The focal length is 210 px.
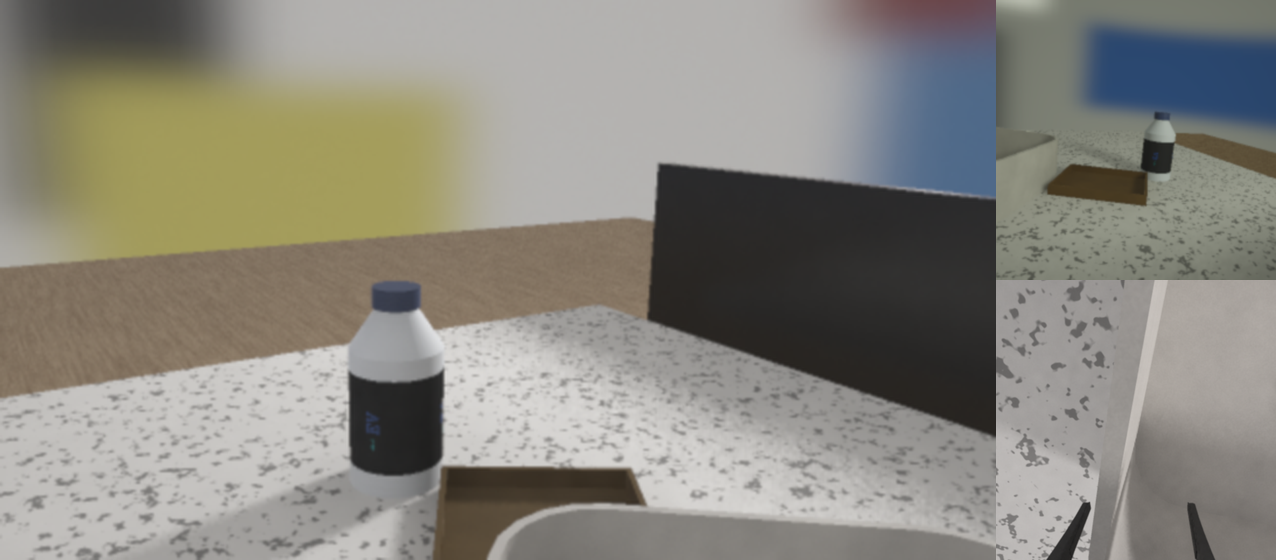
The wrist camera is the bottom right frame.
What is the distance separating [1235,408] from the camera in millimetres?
107

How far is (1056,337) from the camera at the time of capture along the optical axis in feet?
0.356

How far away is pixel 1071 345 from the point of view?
10.9 centimetres

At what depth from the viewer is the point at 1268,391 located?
0.333 ft

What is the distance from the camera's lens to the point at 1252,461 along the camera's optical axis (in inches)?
4.64

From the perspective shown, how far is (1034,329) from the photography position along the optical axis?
0.108 meters

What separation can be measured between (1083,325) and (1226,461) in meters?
0.108

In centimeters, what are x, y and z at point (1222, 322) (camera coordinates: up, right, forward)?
(4.5, 4.0, 9.3)

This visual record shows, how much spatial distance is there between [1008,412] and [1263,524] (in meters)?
0.178

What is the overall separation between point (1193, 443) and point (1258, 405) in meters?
0.041

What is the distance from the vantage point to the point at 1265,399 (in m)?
0.103

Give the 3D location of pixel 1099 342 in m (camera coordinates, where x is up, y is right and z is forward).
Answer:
(0.039, -0.018, 0.107)

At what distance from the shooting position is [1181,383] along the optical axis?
106 mm

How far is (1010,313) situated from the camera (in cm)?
10.7

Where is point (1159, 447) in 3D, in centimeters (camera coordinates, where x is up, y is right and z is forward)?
(-1.6, 1.4, 12.2)
